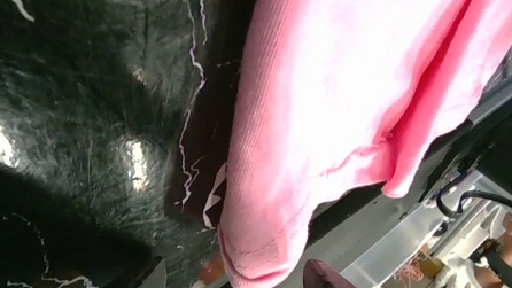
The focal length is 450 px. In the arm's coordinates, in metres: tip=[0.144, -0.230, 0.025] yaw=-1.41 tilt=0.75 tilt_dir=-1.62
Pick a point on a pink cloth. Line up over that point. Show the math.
Pink cloth: at (384, 29)
Spot straight below the gripper: (230, 266)
Offset right in the picture: about 0.070 m
Offset up in the picture: about 0.052 m
Picture right, in the arm's axes = (cos(yaw), sin(yaw)) = (cos(-1.41), sin(-1.41)) = (0.160, -0.987)
Picture up, in the arm's axes = (-sin(yaw), cos(yaw)) = (0.987, 0.160)
Move = offset right * picture right + offset up * picture up = 0.070 * (0.160, -0.987) + 0.052 * (0.987, 0.160) = (0.063, -0.061) m
Target = tip + move = (0.144, -0.230) + (0.063, -0.061) = (0.207, -0.291) m
Distance to move = sqrt(0.063^2 + (-0.061)^2) = 0.088 m
Already lined up (within 0.02 m)? 0.088 >= 0.02, so no
